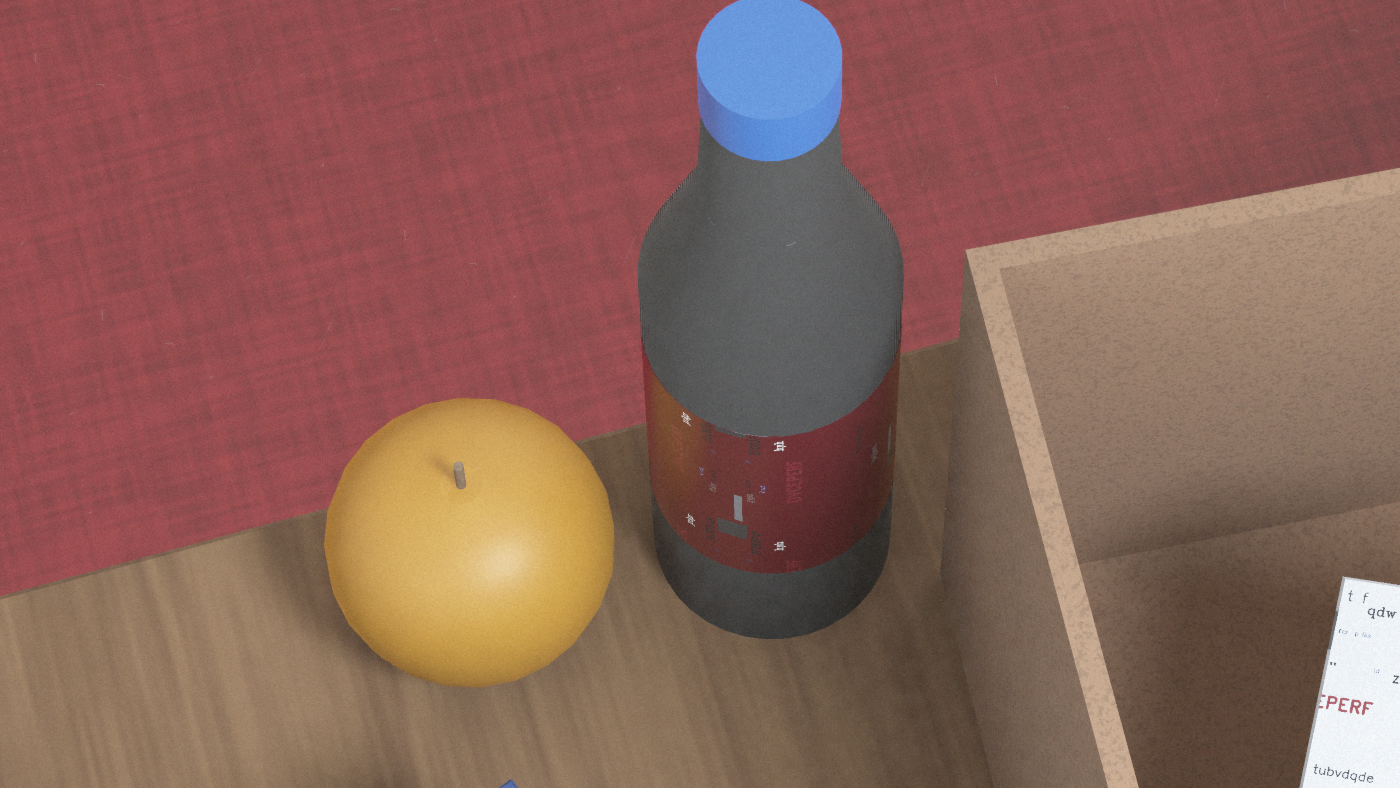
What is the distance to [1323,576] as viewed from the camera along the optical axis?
42.62 inches

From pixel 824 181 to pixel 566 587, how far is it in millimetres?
162

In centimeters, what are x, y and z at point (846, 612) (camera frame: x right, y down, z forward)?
(3.7, 5.5, 108.2)

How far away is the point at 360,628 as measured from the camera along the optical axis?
1.05 meters

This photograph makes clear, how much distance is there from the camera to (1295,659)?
107.3 centimetres

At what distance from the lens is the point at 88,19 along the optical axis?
2176mm

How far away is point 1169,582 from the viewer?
108.3 cm

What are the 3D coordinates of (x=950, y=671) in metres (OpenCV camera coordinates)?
(0.062, 0.069, 1.076)

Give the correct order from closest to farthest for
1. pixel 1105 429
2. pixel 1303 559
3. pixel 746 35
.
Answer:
1. pixel 746 35
2. pixel 1105 429
3. pixel 1303 559

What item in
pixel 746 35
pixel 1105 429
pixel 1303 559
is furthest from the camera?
pixel 1303 559

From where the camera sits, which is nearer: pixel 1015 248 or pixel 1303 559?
pixel 1015 248

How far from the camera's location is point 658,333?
0.96 meters

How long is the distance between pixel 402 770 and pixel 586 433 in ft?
3.29

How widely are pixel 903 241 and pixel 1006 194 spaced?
0.06m

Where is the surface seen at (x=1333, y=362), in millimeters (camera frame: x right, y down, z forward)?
(148, -7, 1010)

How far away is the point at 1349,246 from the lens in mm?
959

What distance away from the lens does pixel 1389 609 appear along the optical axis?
37.19 inches

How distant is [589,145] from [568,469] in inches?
43.55

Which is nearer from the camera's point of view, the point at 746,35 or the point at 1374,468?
the point at 746,35

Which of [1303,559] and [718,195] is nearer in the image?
[718,195]

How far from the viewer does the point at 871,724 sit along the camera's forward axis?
1.07m

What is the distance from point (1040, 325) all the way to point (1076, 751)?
103mm

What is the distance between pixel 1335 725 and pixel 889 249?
0.14m
